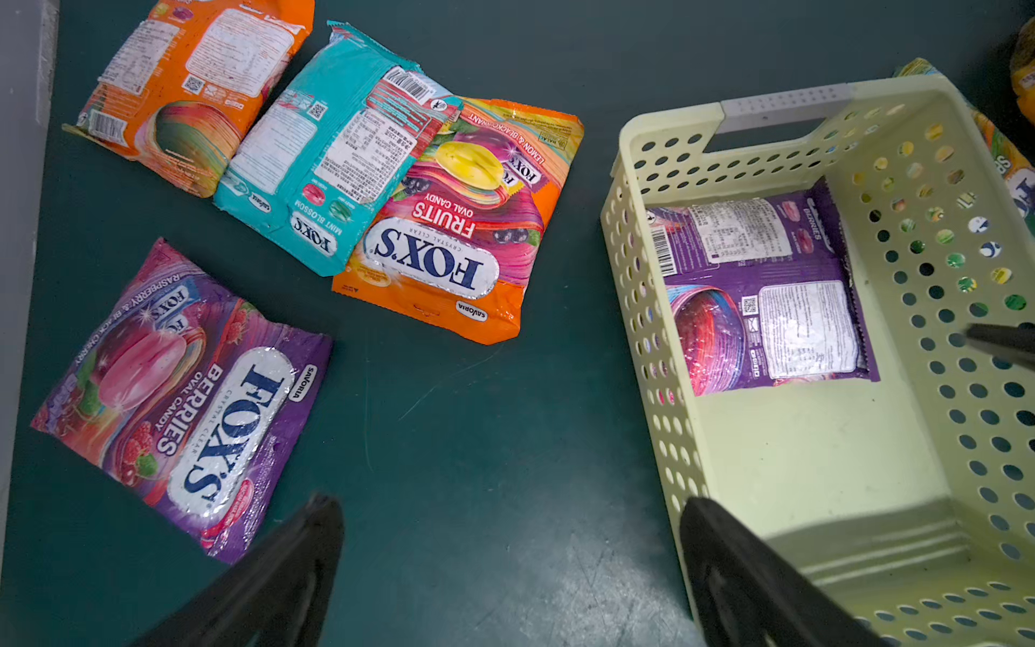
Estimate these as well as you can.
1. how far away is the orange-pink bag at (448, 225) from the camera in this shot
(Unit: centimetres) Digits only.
25.2
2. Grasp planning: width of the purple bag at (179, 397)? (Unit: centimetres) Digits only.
14.2
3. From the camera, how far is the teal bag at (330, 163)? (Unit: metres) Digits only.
0.253
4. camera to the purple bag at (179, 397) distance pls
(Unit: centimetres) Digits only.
21.7
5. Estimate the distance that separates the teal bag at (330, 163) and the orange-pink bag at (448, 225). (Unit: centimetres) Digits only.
9.2
